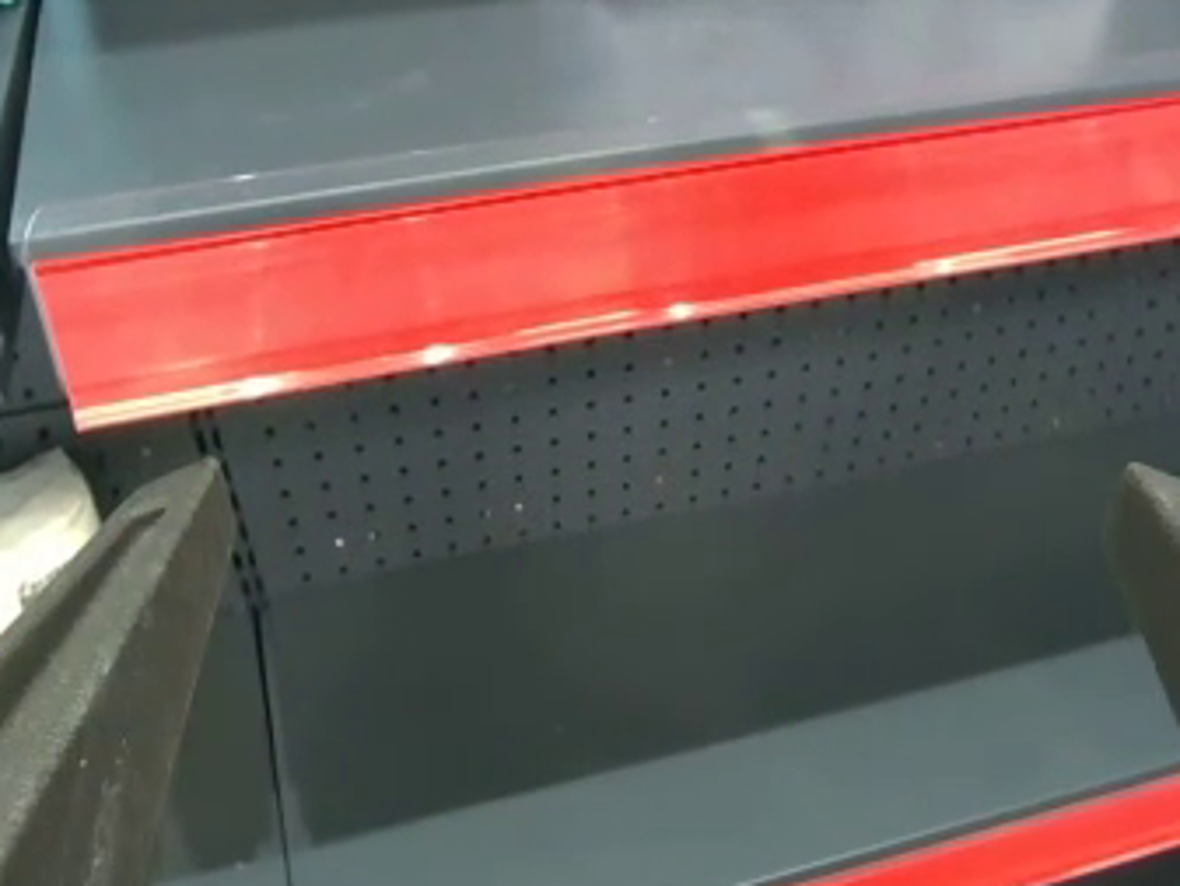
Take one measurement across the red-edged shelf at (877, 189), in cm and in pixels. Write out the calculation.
True span: about 3.9 cm
Edges: (869, 137), (892, 286)
Apparent span = sqrt((892 - 869)^2 + (286 - 137)^2) = 151 px
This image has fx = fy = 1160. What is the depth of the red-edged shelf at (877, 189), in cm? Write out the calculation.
Depth = focal length * true span / apparent span = 1160 * 3.9 / 151 = 30.0 cm
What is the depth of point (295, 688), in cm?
70.6
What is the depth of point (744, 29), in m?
0.36
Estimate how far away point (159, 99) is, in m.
0.33
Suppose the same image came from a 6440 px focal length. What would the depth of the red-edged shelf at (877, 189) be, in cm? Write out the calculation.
Depth = focal length * true span / apparent span = 6440 * 3.9 / 151 = 166.3 cm
